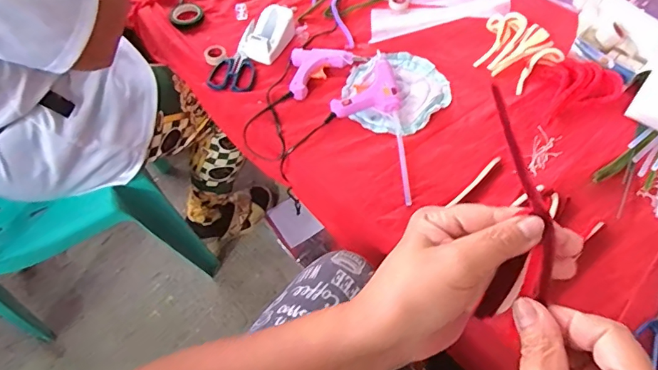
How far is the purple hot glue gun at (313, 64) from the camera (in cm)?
77.9
